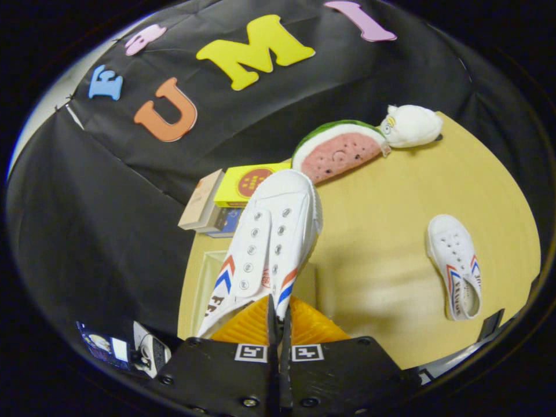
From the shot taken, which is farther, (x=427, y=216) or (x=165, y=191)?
(x=165, y=191)

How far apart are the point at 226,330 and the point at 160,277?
3.330 ft

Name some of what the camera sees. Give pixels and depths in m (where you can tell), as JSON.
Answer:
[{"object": "watermelon-slice plush", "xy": [340, 150], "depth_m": 0.442}, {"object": "white sneaker", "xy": [270, 243]}, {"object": "counter", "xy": [389, 231], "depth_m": 0.343}, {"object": "clear storage box", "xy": [204, 278]}, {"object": "yellow box", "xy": [244, 184], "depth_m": 0.598}, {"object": "white plush toy", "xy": [411, 125], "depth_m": 0.342}]

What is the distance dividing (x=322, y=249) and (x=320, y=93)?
2.027ft

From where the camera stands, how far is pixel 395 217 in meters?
0.352

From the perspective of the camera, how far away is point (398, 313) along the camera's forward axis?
22.7cm

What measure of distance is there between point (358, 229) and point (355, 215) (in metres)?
0.044

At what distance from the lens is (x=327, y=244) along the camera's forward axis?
0.418 meters

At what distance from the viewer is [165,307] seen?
0.752 metres

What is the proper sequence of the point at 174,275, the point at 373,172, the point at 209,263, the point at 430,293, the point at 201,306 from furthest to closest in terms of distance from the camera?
the point at 174,275 > the point at 373,172 > the point at 209,263 > the point at 201,306 > the point at 430,293

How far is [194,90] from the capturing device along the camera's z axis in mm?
552

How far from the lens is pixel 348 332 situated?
257 millimetres

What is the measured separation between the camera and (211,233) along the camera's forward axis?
651 mm

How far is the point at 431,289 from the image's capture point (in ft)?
0.698

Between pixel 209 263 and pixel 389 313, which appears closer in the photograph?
pixel 389 313

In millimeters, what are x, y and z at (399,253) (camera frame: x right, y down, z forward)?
(240, 101, 301)

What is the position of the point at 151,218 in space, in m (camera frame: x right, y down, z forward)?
(-0.704, 0.056, 0.861)

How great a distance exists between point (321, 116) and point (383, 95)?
0.289 m
